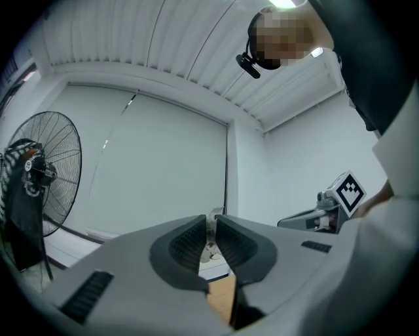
**Question:** what's the real distance the spot at pixel (289, 114) to the spot at pixel (174, 156)
(A) 2.3 m
(B) 4.0 m
(C) 1.4 m
**Answer:** A

**Question:** what's the real distance the spot at pixel (136, 105) to the spot at pixel (284, 161)
(A) 1.6 m
(B) 0.5 m
(C) 2.8 m
(D) 0.9 m
**Answer:** C

**Question:** what's the real distance the spot at pixel (174, 198) to the spot at pixel (227, 144)
(A) 1.2 m
(B) 0.7 m
(C) 2.3 m
**Answer:** A

**Question:** Depth reading at the spot at pixel (174, 198)?
(A) 0.4 m
(B) 1.1 m
(C) 1.8 m
(D) 0.6 m
**Answer:** B

